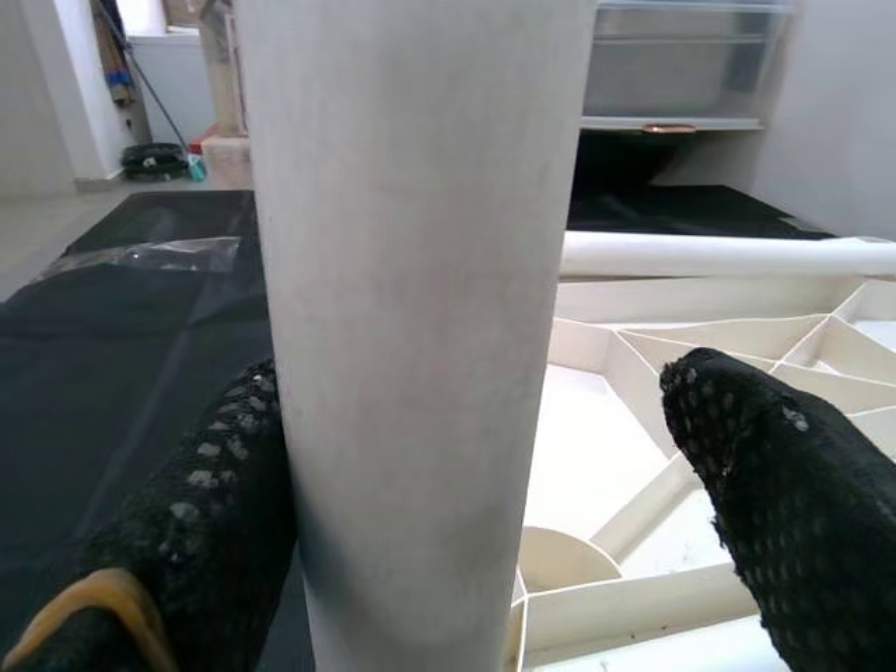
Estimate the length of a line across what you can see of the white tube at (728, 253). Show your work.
Real size ≈ 2.8 cm
Opposite edges: (728, 238), (728, 275)
Size in the image = 275 - 238 = 37 px
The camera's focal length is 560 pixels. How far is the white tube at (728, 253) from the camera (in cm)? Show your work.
Depth = focal length · real size / size in the image = 560 · 2.8 / 37 = 42.4 cm
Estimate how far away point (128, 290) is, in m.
0.47
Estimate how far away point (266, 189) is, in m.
0.06
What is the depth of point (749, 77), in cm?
72.9
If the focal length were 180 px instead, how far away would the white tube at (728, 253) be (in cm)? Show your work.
Depth = focal length · real size / size in the image = 180 · 2.8 / 37 = 13.6 cm
